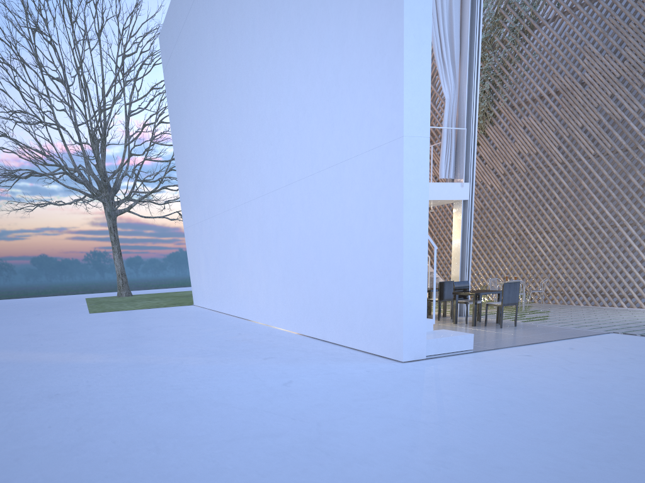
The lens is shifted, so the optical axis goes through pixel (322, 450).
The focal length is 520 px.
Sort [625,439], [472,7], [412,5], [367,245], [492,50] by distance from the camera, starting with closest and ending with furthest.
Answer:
1. [625,439]
2. [412,5]
3. [367,245]
4. [472,7]
5. [492,50]

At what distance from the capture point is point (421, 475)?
5.78 ft

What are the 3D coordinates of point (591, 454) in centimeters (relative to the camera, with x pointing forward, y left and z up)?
(186, -97, -2)

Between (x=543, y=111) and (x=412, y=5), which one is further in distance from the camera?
(x=543, y=111)

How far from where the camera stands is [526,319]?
214 inches

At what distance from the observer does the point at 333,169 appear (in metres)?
4.03

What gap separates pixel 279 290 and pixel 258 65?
2.09m

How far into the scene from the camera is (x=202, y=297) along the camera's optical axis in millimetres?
9328

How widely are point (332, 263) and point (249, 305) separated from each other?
266cm

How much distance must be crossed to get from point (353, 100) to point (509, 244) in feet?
14.4

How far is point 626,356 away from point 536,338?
94 cm

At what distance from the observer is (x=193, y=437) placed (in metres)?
2.29

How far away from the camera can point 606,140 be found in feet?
19.2

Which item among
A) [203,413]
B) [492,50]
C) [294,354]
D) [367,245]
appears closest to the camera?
[203,413]

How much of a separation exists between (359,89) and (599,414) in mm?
2739

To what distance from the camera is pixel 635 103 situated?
18.1 feet

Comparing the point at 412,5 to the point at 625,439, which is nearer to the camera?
the point at 625,439

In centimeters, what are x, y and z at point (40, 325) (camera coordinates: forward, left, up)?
(780, 424, 187)

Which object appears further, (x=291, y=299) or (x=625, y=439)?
(x=291, y=299)

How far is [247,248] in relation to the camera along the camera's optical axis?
6.39 meters

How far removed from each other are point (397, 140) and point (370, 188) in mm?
422

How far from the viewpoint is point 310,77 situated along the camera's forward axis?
13.4ft

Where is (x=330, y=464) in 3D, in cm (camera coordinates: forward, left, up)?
(190, -3, -5)
